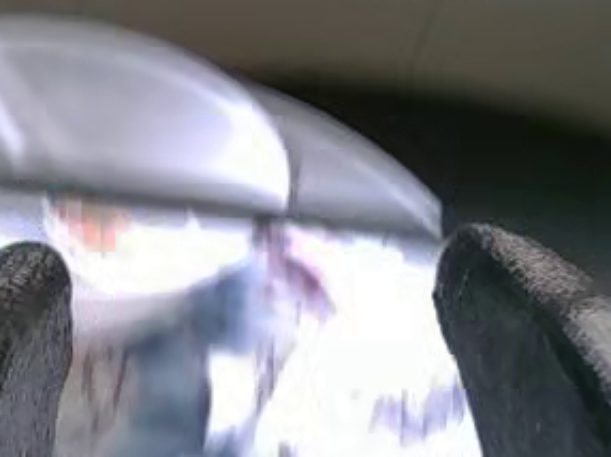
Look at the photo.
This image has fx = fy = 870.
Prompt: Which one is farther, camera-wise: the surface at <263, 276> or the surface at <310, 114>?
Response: the surface at <310, 114>

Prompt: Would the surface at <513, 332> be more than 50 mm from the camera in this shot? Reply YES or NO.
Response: YES

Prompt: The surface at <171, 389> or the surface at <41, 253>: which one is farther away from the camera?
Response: the surface at <171, 389>

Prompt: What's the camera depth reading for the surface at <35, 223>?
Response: 219 mm

